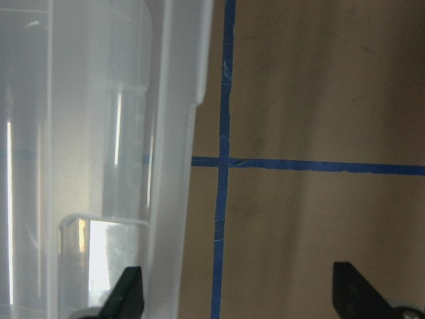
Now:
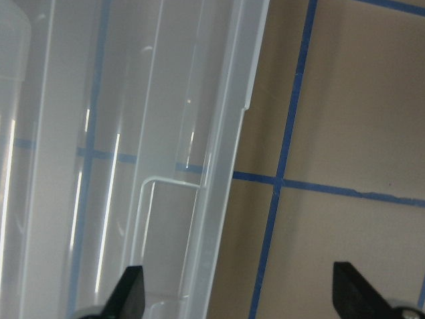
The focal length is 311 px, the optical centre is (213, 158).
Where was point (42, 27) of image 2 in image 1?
[159, 16]
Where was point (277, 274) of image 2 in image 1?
out of view
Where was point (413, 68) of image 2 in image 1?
out of view
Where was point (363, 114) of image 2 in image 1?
out of view
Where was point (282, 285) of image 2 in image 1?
out of view
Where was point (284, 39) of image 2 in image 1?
out of view
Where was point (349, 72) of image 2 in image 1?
out of view
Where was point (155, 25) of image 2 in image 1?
out of view
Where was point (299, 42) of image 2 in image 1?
out of view
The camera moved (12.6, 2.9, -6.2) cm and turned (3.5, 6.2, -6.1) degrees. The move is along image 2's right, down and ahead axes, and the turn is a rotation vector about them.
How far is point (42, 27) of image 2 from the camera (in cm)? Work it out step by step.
Match in image 1: (159, 16)
Lens distortion: small
With the camera's turn undone = (159, 16) rotated by (-3.5, -6.2, 6.1) degrees = (140, 29)
Shift in x = 140 - 42 = 98 px
Pixels from centre = 140 - 213 = -73 px
Depth = (focal length · move right - pixels from centre · move ahead) / shift = (311 · 12.6 - (-73) · (-6.2)) / 98 = (3918.6 - 452.6) / 98 = 3466 / 98 = 35.4 cm
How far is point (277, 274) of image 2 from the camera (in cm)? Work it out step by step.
Match in image 1: out of view, so can't triangulate
Estimated depth ≈ 42.1 cm
